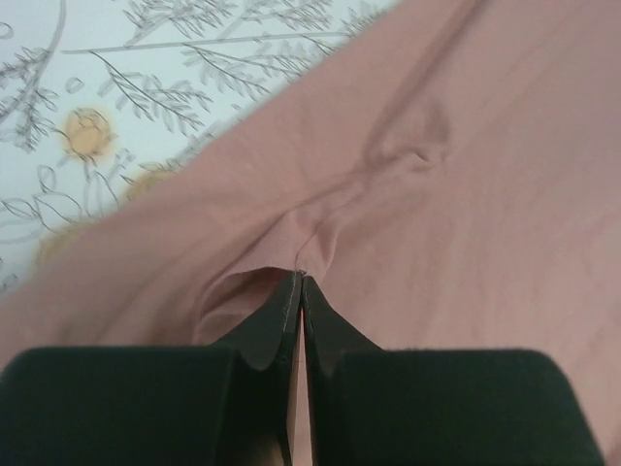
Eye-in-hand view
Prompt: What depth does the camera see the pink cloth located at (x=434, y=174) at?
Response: 0.214m

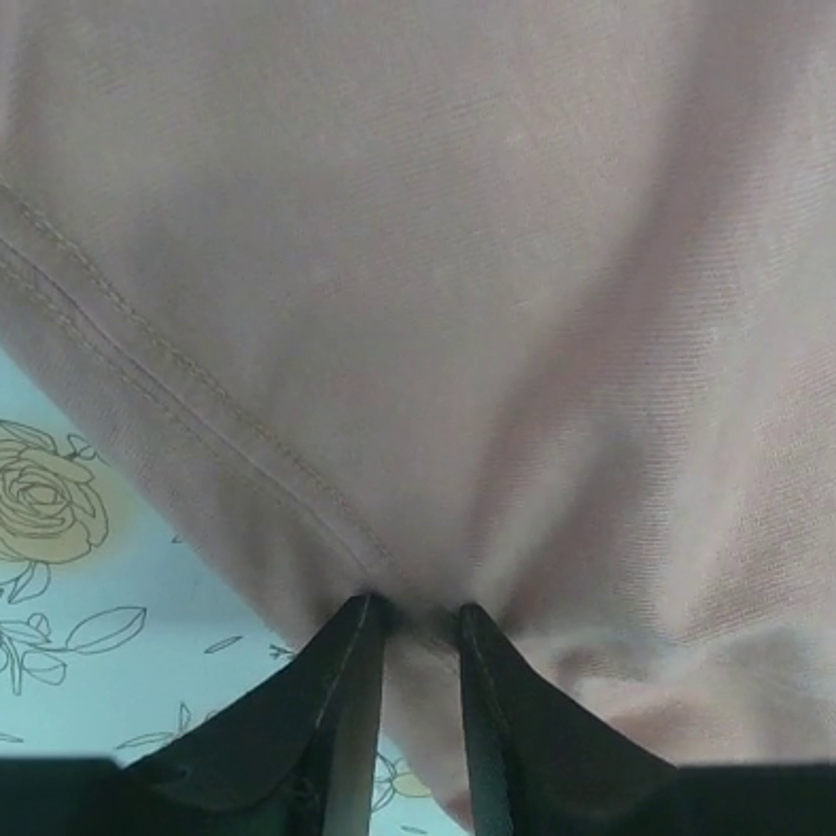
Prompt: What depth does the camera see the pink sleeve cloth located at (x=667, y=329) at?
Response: 0.117m

